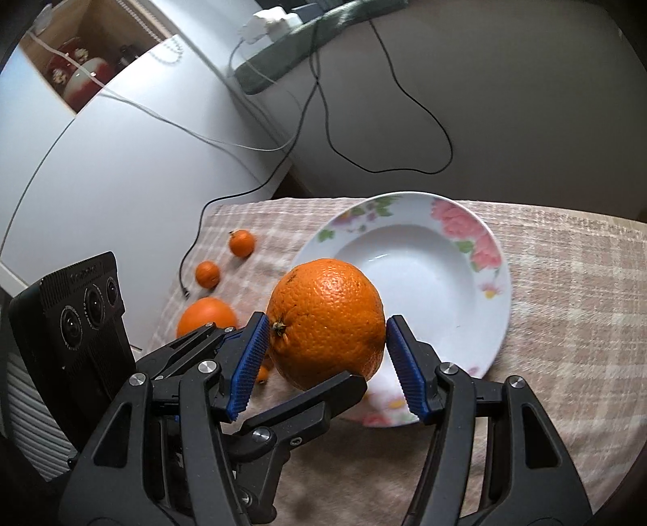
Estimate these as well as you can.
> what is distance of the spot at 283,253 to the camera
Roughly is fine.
Around 29cm
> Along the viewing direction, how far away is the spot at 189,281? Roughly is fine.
Around 39cm
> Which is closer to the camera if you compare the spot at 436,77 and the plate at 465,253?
The plate at 465,253
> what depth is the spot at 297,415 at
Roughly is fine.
Around 8cm
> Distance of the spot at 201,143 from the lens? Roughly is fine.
Around 47cm
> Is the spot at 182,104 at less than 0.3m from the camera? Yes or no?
No
